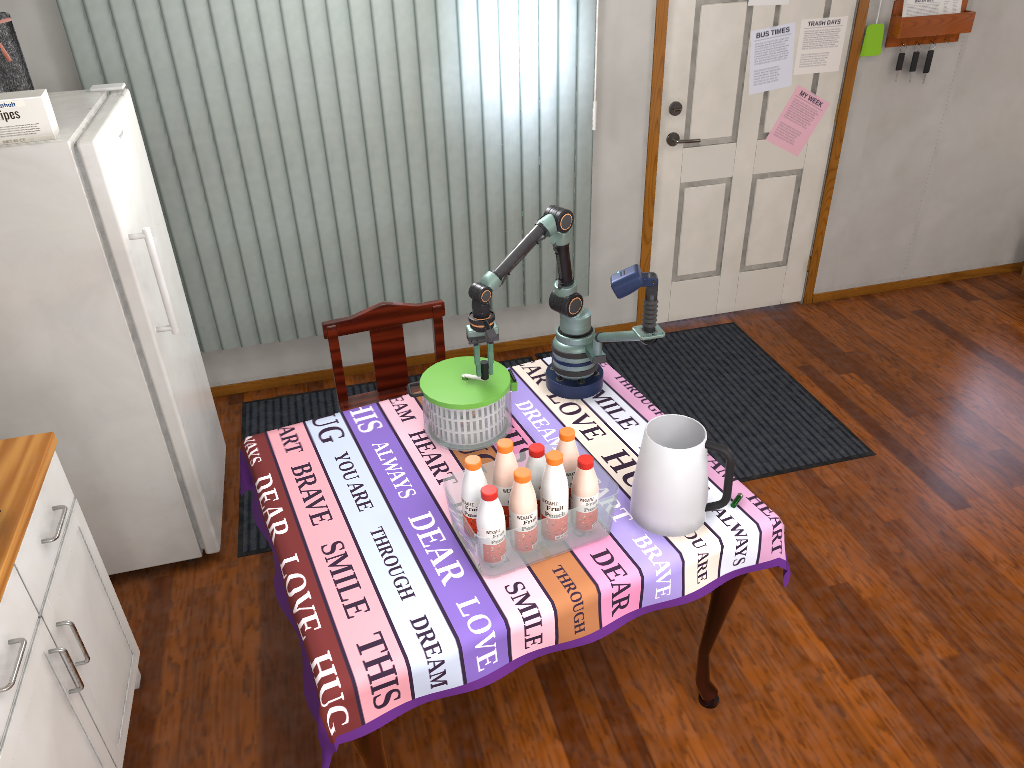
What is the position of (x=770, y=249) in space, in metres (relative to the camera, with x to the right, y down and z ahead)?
(1.366, -0.711, 4.249)

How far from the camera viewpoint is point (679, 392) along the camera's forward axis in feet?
12.328

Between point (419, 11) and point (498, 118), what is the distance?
1.755 feet

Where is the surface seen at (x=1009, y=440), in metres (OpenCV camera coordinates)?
(2.099, 0.238, 3.391)

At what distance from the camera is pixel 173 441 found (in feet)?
8.571

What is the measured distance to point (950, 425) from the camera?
3492mm

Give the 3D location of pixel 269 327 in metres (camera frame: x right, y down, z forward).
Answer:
(-1.105, -0.257, 3.662)

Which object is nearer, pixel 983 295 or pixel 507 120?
pixel 507 120

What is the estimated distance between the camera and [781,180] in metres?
4.049

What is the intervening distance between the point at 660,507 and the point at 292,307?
2308mm

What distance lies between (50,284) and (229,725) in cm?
136.4

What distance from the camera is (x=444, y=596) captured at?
1.761m

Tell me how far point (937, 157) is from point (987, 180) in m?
0.402

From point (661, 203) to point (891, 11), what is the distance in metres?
1.347

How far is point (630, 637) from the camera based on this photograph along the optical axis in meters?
2.575

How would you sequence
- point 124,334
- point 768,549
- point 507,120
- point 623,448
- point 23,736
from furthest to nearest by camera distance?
point 507,120 > point 124,334 > point 623,448 > point 768,549 > point 23,736

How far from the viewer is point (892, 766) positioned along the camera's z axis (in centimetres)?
218.5

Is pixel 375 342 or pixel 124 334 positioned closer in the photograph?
pixel 124 334

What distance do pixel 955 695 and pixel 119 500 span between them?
105.57 inches

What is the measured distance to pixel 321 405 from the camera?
3.746 m

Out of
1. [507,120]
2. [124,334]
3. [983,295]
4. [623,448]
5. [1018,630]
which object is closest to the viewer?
[623,448]

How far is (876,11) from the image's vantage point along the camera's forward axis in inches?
146.11
